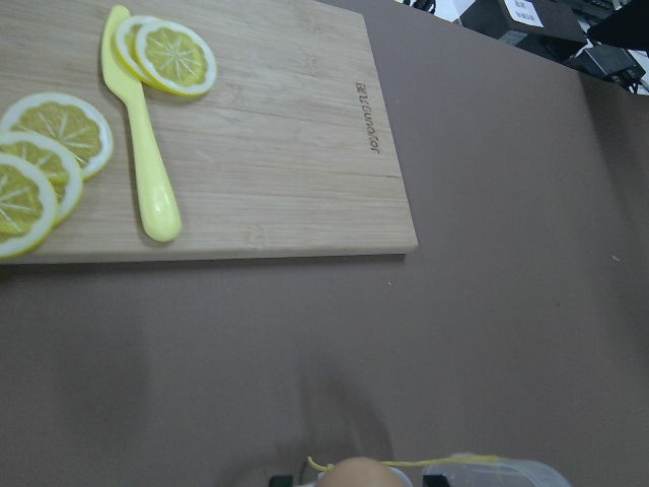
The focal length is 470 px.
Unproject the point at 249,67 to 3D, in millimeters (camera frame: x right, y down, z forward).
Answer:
(-58, -137, 363)

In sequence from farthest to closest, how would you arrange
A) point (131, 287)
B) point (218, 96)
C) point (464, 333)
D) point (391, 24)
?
point (391, 24) → point (464, 333) → point (218, 96) → point (131, 287)

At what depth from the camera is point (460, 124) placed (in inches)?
19.69

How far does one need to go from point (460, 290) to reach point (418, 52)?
0.867ft

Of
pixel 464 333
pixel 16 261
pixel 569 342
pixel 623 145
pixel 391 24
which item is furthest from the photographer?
pixel 623 145

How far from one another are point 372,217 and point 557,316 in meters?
0.237

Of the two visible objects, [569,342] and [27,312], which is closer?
[27,312]

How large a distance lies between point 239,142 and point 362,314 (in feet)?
0.508

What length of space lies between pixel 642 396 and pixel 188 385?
1.561ft

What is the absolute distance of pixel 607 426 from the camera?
45.2 cm

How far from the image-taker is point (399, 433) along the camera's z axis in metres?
0.337

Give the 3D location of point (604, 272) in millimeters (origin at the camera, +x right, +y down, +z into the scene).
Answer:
(321, 30, 540)

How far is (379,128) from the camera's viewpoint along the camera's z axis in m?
0.412

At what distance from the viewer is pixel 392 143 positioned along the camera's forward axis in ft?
1.357

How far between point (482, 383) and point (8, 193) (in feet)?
1.178

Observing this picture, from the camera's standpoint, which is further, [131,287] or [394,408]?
[394,408]

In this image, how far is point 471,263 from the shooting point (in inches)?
17.14

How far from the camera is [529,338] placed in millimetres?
440

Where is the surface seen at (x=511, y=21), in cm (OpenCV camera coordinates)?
(28.5, -34.4, 72.0)

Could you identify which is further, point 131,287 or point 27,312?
point 131,287

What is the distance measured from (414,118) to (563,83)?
319mm

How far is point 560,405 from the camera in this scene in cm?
42.9

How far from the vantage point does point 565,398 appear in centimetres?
43.6
